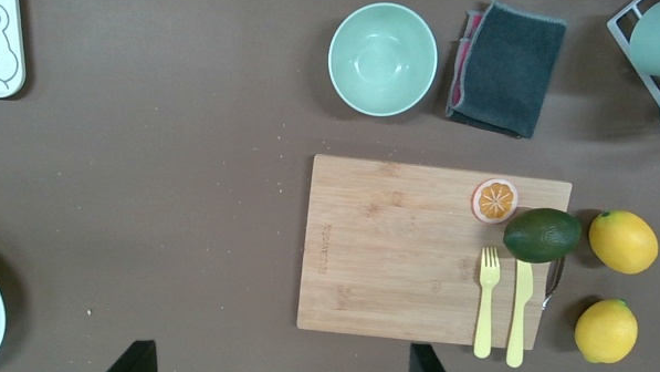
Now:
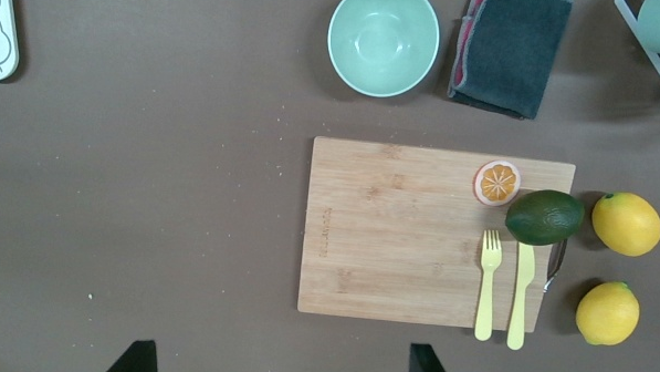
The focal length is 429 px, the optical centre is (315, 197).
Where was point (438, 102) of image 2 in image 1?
[436, 121]
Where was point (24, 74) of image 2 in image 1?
[30, 91]
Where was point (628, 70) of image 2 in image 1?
[621, 91]
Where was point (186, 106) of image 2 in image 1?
[188, 124]
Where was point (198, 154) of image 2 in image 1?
[199, 171]
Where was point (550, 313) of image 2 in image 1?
[548, 331]
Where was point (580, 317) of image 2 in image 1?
[579, 334]
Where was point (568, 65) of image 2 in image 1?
[563, 86]
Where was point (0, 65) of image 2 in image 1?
[7, 83]
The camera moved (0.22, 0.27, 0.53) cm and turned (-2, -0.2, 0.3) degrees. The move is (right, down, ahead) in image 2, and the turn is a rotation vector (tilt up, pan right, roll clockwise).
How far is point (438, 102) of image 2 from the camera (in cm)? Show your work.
Match in image 1: (436, 121)
Lens distortion: small
Corrected for the turn = (436, 121) rotated by (2, 0.2, -0.3) degrees = (438, 105)
Disparity in y = 105 - 102 = 3 px, too small to triangulate
Depth ≈ 52.6 cm
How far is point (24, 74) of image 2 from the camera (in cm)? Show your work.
Match in image 1: (30, 91)
Lens distortion: small
Corrected for the turn = (30, 91) rotated by (2, 0.2, -0.3) degrees = (29, 77)
Disparity in x = 29 - 24 = 5 px, too small to triangulate
Depth ≈ 52.6 cm
